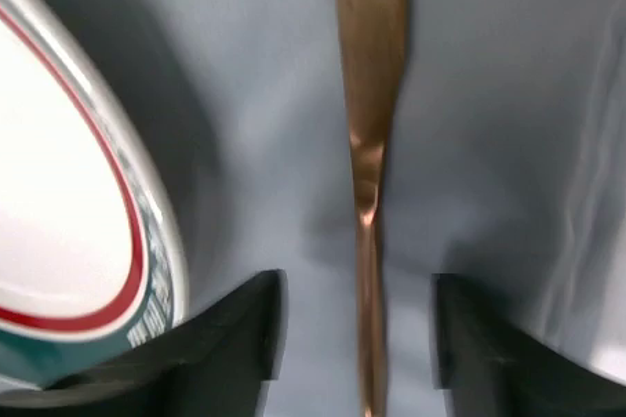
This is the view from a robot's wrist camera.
Along the tool's pointing axis, how far past the tip is the copper knife at pixel (366, 163) in centimeters? Leave out the unit. Answer: 1.6
How close are the fingertips to the plate at pixel (22, 232), distance-wise in centimeters? Leave out the unit. Answer: 13.0
